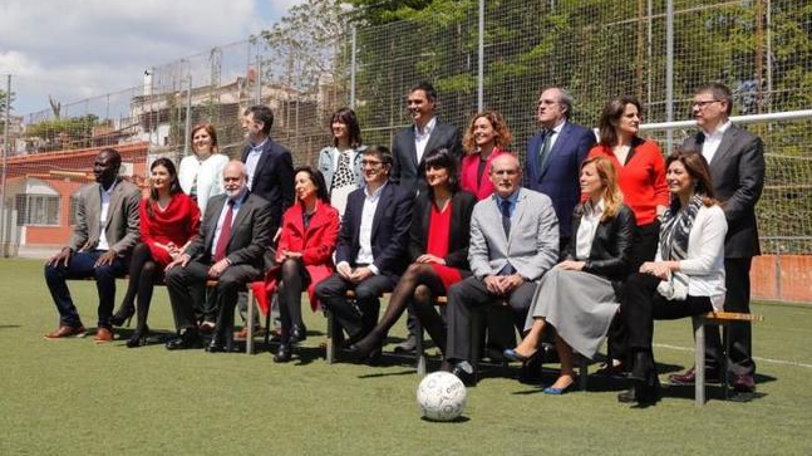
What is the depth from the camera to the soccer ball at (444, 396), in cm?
524.6
